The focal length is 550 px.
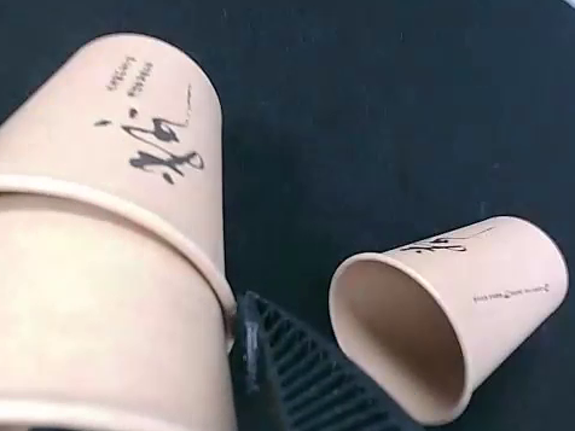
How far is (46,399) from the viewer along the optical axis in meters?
0.08

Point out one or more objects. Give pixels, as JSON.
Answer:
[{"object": "single cup", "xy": [448, 307]}]

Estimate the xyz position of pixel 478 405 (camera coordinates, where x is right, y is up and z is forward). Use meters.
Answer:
(0.100, -0.100, 0.289)

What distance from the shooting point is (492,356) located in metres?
0.21

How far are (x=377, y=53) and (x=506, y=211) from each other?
0.405 feet

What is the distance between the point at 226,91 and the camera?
0.29m

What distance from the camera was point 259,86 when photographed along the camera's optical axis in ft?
0.98

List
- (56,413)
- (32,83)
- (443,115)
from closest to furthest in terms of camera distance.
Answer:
(56,413)
(32,83)
(443,115)

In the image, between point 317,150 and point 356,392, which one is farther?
point 317,150

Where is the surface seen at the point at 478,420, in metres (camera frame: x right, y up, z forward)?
(0.099, -0.107, 0.286)

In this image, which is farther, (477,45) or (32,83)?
(477,45)

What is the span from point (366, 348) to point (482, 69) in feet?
0.69

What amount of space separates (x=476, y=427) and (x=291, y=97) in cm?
20.0

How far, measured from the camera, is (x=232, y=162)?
0.28 m

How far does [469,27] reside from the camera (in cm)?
37.1

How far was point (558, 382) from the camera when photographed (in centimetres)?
31.1

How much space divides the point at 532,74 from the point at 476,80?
0.156 ft

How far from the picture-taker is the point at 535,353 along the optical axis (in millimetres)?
312
